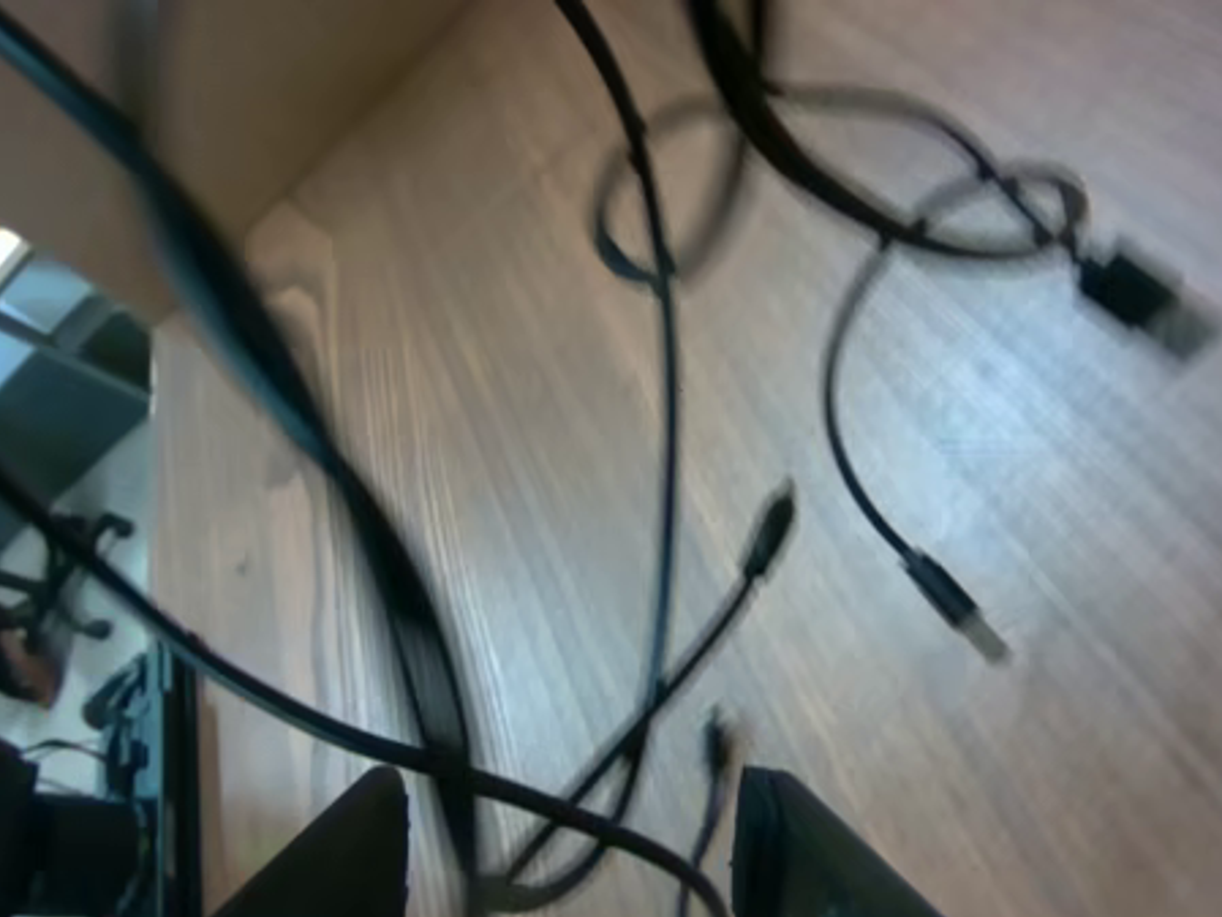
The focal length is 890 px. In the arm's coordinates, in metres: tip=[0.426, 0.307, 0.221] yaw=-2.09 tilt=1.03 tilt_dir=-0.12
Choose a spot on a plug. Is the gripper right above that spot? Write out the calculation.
Plug: pixel (1128, 284)
Where the gripper would land: (1004, 902)
Gap right in the image ≈ 0.084 m
Gap up in the image ≈ 0.201 m
Image right, in the arm's axes = (cos(yaw), sin(yaw)) = (cos(-2.09), sin(-2.09)) = (-0.496, -0.868)
Image up, in the arm's axes = (-sin(yaw), cos(yaw)) = (0.868, -0.496)
Move = gap right × image right + gap up × image up = 0.084 × (-0.496, -0.868) + 0.201 × (0.868, -0.496) = (0.133, -0.173) m
New position = tip + move = (0.426, 0.307) + (0.133, -0.173) = (0.559, 0.134) m
Distance to move = √(0.133² + (-0.173)²) = 0.218 m
Lined up (within 0.02 m)? 0.218 ≥ 0.02, so no
